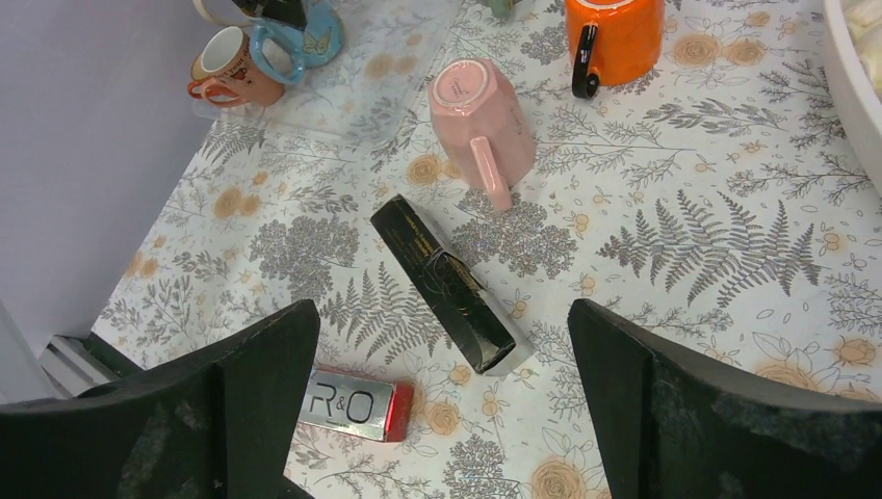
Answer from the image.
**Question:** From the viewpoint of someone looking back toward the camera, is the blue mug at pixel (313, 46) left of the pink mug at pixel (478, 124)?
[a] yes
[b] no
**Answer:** b

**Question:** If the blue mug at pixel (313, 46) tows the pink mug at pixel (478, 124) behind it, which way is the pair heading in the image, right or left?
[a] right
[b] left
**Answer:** b

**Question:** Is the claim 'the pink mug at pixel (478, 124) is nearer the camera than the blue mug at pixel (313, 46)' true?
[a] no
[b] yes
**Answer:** b

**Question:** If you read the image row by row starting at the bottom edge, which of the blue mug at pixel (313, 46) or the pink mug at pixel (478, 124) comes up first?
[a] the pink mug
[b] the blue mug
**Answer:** a

